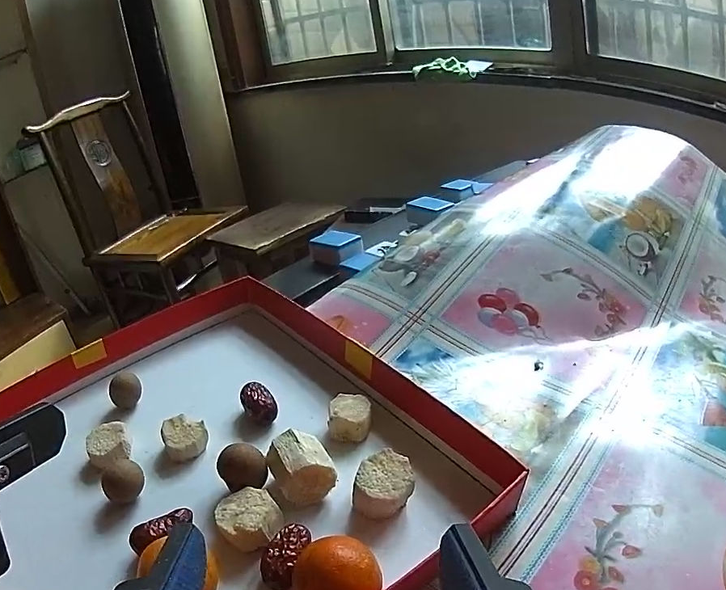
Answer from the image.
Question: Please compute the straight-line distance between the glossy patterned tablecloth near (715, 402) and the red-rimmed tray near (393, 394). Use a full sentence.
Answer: The vector from the glossy patterned tablecloth near (715, 402) to the red-rimmed tray near (393, 394) has a length of 216 mm.

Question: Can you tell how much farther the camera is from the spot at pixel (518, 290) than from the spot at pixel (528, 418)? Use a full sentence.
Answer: Along the optical axis, the spot at pixel (518, 290) is offset behind the spot at pixel (528, 418) by 95 mm.

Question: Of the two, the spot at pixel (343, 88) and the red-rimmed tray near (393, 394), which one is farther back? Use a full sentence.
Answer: As for the spot at pixel (343, 88) and the red-rimmed tray near (393, 394), the farther away is the spot at pixel (343, 88).

